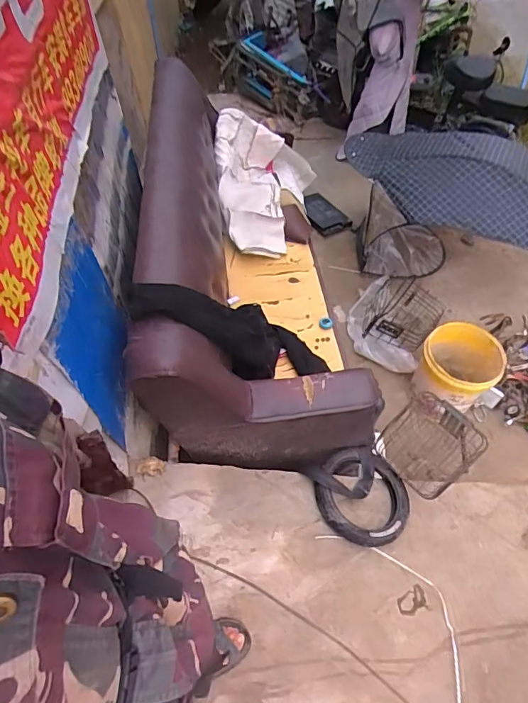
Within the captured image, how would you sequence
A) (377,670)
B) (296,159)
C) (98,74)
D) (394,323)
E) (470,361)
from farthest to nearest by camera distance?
(296,159) > (394,323) > (470,361) > (98,74) > (377,670)

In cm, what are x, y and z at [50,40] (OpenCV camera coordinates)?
(-52.4, -76.4, 113.0)

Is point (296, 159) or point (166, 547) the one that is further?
point (296, 159)

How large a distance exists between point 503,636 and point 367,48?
8.006 ft

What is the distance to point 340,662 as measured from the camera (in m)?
1.302

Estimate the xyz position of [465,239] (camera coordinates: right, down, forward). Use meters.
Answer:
(1.118, -0.619, 2.553)

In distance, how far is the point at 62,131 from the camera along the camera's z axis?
3.891 feet

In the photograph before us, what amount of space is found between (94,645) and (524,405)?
6.948 feet

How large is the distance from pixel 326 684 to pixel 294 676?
9.0 centimetres

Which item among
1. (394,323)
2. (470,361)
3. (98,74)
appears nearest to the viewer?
(98,74)

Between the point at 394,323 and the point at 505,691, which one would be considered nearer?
the point at 505,691

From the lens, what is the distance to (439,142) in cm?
195.7

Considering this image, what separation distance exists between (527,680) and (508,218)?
63.55 inches

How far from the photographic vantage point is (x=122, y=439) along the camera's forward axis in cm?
142.3

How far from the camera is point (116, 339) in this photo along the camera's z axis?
140.9cm

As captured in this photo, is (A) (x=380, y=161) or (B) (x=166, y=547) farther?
(A) (x=380, y=161)

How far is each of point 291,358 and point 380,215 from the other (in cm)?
93.9

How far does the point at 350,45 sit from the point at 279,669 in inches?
99.74

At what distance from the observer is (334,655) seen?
130.9 cm

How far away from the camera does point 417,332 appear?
7.047 ft

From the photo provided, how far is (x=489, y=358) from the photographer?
1.851m

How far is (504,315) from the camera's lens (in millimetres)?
2311

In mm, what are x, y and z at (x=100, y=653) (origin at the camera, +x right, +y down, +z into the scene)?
(-113, 209, 319)
